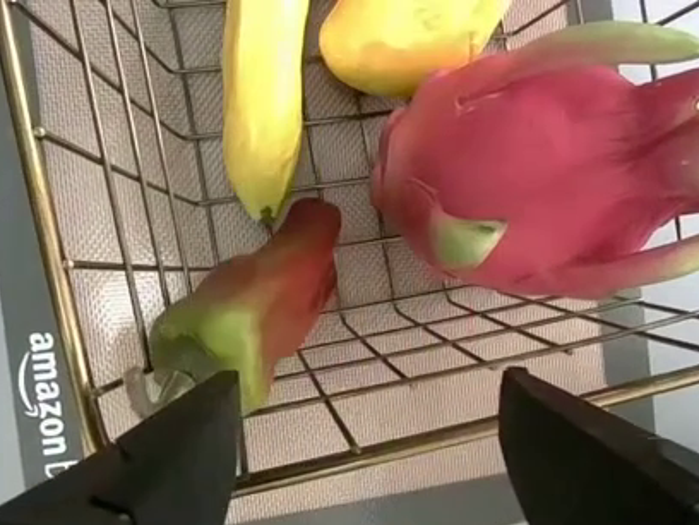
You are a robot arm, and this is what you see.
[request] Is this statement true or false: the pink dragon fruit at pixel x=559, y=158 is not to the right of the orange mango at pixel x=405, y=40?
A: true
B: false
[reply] B: false
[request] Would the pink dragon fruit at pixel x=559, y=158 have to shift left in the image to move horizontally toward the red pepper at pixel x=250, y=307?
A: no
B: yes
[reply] B: yes
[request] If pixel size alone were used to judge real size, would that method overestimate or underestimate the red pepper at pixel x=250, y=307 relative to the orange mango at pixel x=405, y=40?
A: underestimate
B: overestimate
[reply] B: overestimate
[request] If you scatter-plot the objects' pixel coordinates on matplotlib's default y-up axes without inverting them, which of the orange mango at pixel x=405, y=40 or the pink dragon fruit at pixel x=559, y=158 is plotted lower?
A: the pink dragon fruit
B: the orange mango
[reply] B: the orange mango
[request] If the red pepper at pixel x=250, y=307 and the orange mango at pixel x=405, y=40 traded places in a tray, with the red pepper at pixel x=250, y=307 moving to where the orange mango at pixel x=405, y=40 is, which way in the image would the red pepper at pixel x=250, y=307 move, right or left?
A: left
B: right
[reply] B: right
